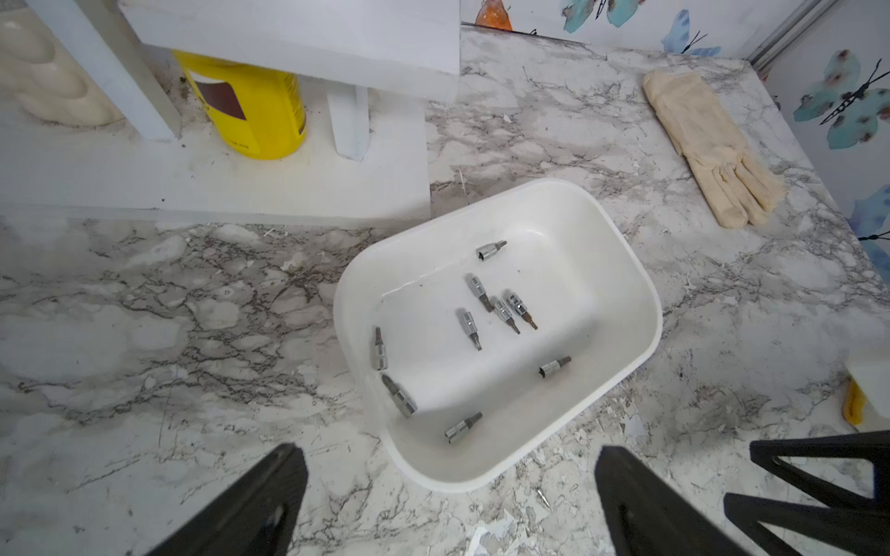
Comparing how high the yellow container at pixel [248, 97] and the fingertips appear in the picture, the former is higher.
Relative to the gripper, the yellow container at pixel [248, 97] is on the left.
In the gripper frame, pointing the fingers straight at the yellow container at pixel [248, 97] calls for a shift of 141 mm left and 99 mm up.
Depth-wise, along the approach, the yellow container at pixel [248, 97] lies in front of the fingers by 189 mm.
